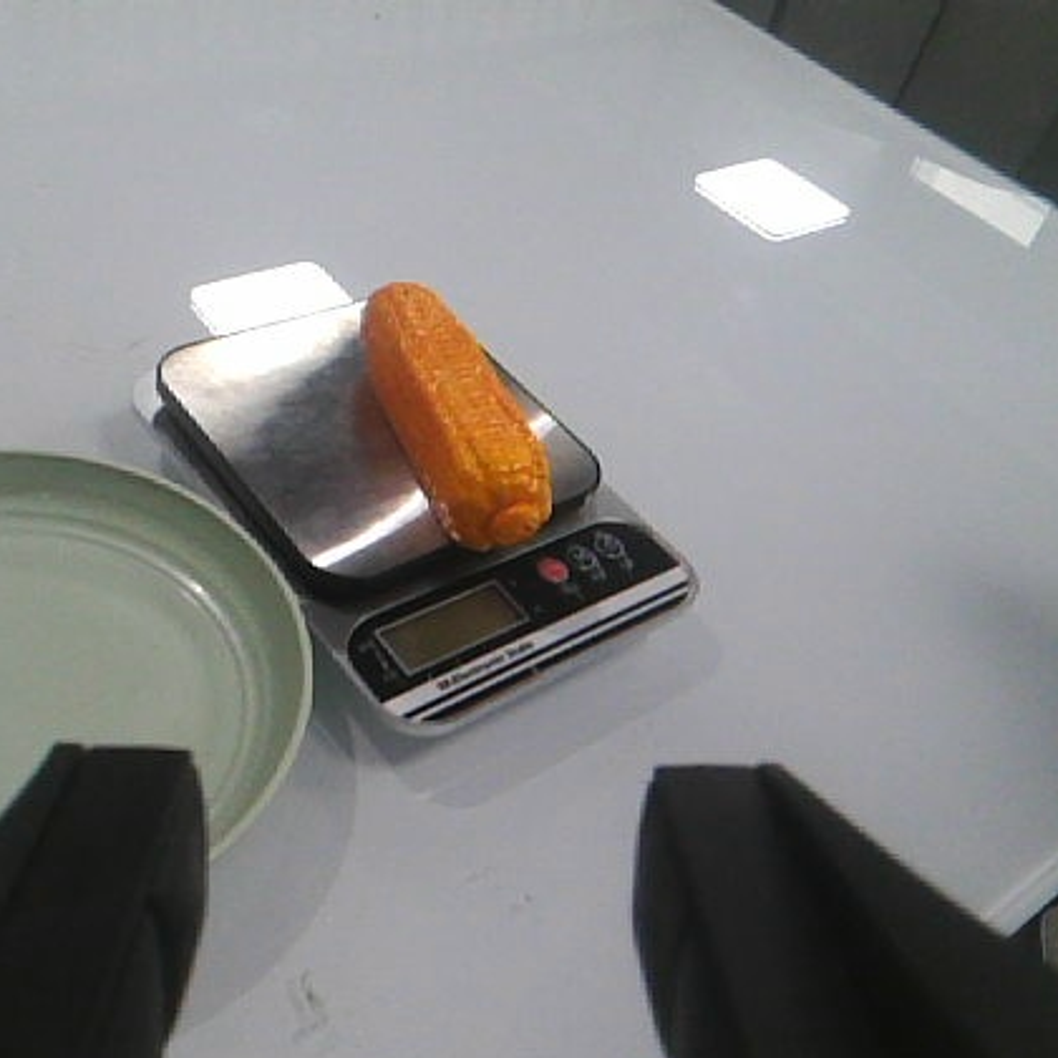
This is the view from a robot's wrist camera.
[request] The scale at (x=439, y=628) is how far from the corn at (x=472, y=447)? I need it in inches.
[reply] 2.5
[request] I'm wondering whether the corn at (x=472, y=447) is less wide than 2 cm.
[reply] No.
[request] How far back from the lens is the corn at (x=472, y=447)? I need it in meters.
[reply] 0.420
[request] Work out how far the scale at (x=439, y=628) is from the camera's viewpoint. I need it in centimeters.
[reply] 43.1
